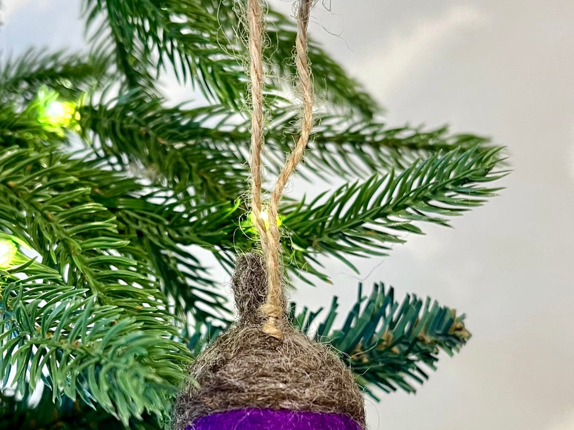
The width across the brown felted acorn cap seen at x=264, y=365 works out to 1.4 in.
The distance between the camera and the jute string seen at x=259, y=118 comes out to 11.4 in.
The estimated depth of the brown felted acorn cap seen at x=264, y=365 from the camera is 11.7 in.
